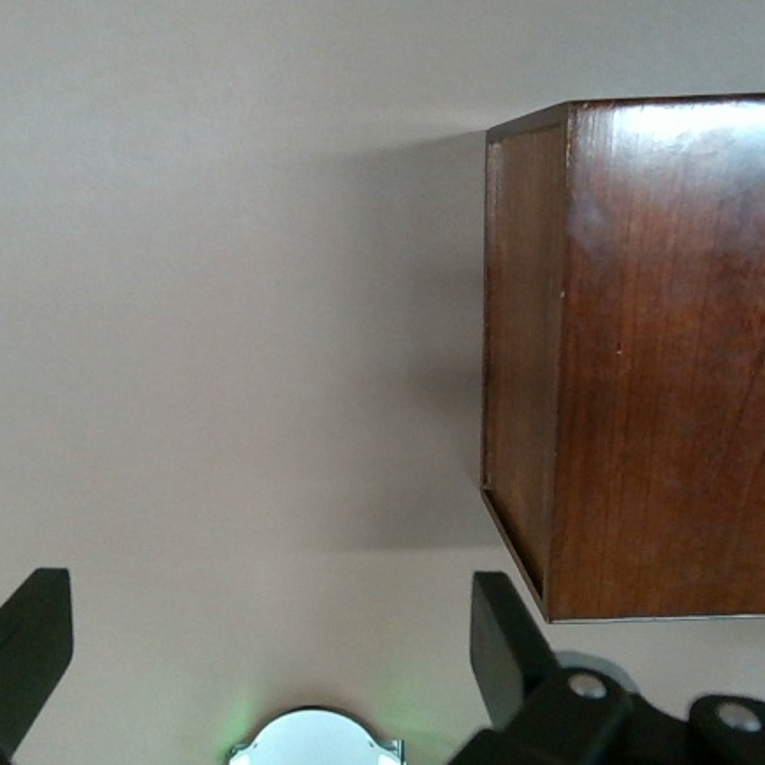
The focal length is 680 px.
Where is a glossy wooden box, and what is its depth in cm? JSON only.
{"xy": [677, 299], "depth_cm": 41.8}
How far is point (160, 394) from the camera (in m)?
0.66
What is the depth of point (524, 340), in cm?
50.4
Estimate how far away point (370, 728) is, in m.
0.74
